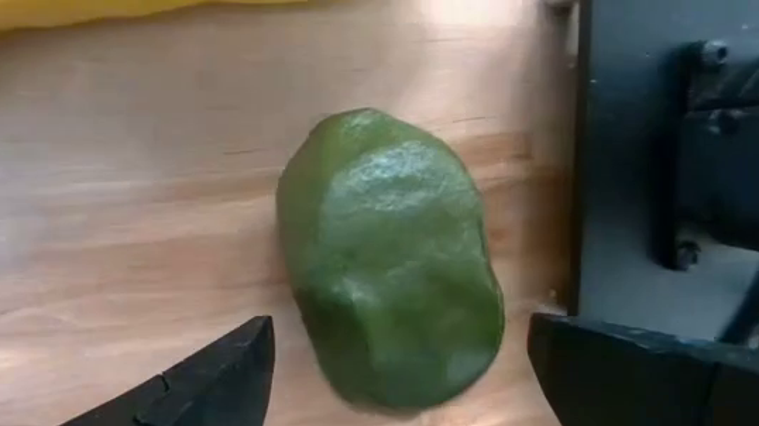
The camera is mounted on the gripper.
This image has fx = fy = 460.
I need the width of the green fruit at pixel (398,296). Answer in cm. ~4.4 centimeters
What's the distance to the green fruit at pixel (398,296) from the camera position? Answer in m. ~0.096 meters
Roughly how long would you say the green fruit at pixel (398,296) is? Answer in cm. ~6.7 centimeters
